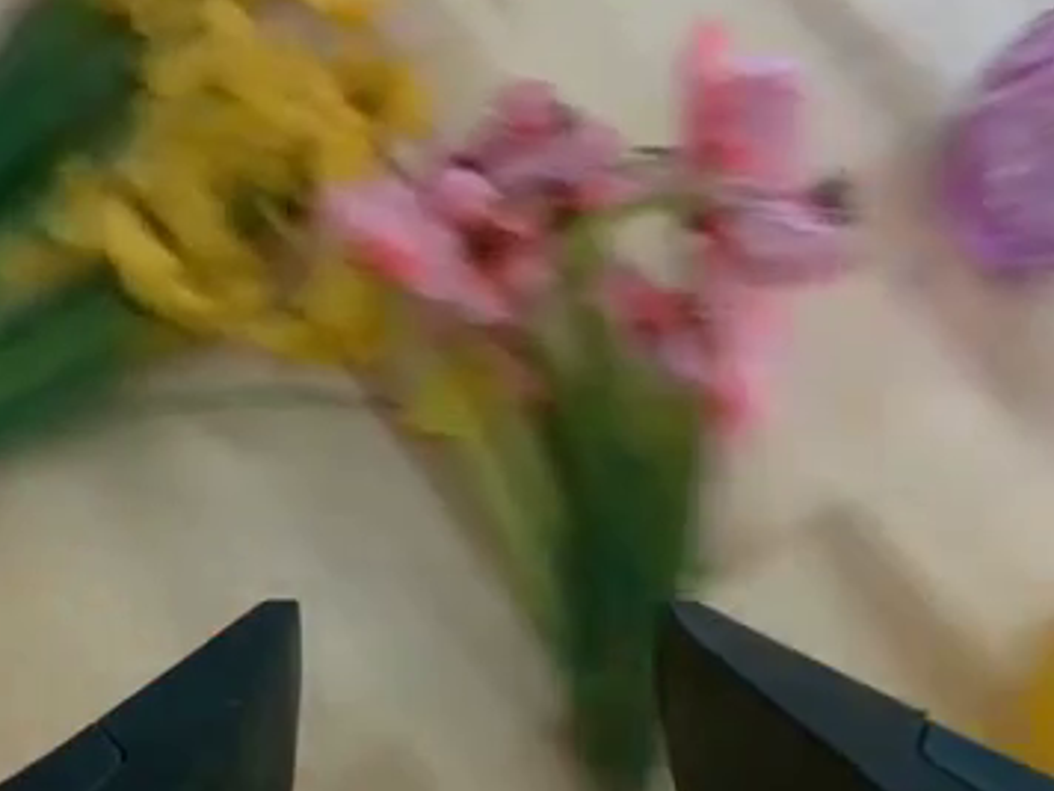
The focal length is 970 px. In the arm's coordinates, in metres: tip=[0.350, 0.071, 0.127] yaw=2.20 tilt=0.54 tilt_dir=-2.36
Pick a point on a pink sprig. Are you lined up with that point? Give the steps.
Pink sprig: pixel (608, 288)
Where the gripper would land: (501, 653)
Offset right in the image ≈ 0.025 m
Offset up in the image ≈ 0.081 m
Image right, in the arm's axes = (cos(yaw), sin(yaw)) = (cos(2.20), sin(2.20)) = (-0.589, 0.808)
Image up, in the arm's axes = (-sin(yaw), cos(yaw)) = (-0.808, -0.589)
Move = offset right × image right + offset up × image up = 0.025 × (-0.589, 0.808) + 0.081 × (-0.808, -0.589) = (-0.080, -0.028) m
Goal = tip + move = (0.350, 0.071) + (-0.080, -0.028) = (0.270, 0.043) m
Length of the move = √((-0.080)² + (-0.028)²) = 0.085 m
Lined up (within 0.02 m)? 0.085 ≥ 0.02, so no
